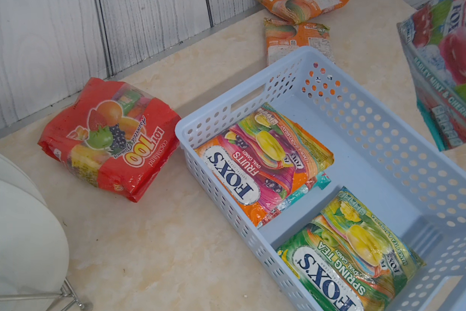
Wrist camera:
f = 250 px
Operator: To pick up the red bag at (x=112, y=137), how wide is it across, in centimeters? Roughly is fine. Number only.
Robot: 15
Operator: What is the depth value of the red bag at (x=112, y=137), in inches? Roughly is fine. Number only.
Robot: 13
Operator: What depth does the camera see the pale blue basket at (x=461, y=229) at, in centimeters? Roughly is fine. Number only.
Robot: 33
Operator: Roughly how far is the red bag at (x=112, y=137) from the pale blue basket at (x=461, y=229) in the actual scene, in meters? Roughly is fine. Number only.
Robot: 0.47
